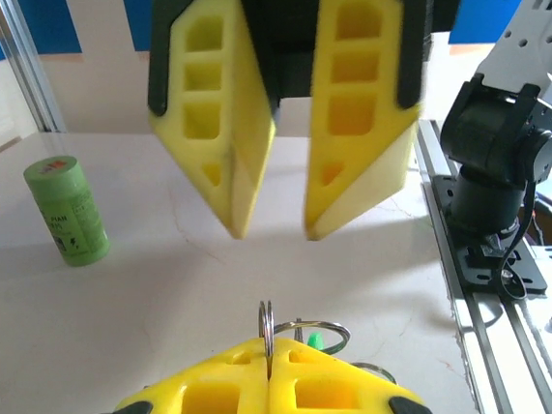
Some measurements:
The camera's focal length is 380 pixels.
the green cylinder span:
11.5 centimetres
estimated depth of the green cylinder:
36.6 centimetres
